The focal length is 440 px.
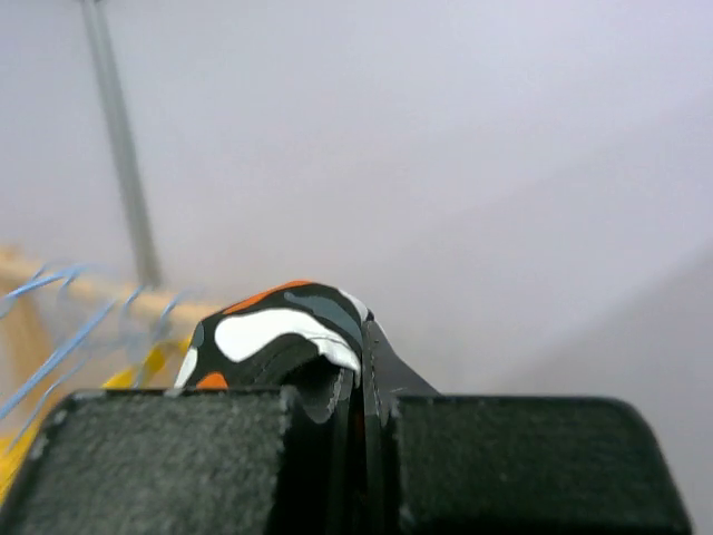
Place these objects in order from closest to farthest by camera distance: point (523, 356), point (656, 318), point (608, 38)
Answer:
point (608, 38) → point (656, 318) → point (523, 356)

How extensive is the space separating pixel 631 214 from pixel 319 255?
0.391 meters

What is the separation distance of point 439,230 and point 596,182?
0.593ft

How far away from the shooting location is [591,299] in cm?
50.6

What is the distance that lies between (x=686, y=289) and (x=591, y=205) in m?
0.133

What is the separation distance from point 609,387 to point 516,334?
12.7cm

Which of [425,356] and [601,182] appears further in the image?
[425,356]

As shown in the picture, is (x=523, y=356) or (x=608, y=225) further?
(x=523, y=356)

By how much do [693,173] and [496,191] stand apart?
186mm

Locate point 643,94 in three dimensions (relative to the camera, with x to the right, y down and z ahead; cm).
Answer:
(26.5, -17.0, 41.2)

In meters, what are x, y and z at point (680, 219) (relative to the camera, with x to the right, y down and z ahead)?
(0.319, -0.055, 0.439)

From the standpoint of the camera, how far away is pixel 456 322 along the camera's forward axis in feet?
1.958

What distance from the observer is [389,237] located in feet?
1.912

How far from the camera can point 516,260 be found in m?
0.526

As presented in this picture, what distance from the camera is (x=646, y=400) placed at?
1.728ft

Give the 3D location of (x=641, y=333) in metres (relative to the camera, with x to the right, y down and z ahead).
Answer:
(0.316, 0.069, 0.498)

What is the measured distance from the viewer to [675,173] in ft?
1.400

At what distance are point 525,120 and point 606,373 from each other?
1.052 feet

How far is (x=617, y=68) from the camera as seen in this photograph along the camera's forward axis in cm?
41.2

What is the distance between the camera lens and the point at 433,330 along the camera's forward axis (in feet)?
2.021

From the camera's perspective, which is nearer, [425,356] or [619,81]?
[619,81]

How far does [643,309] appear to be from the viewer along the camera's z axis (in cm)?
48.6

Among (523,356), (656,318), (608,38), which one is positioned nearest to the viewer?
(608,38)
